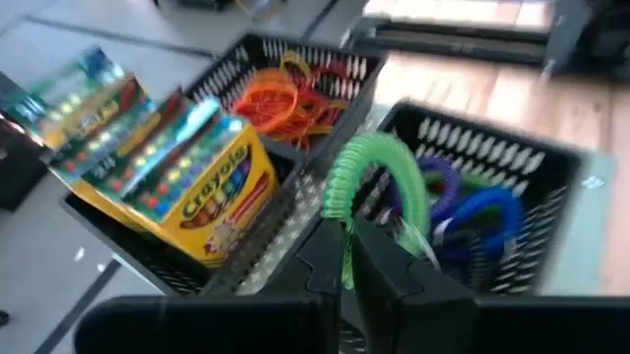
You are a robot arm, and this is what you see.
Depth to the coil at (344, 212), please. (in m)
0.106m
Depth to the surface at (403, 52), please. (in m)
0.571m
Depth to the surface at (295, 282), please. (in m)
0.064m
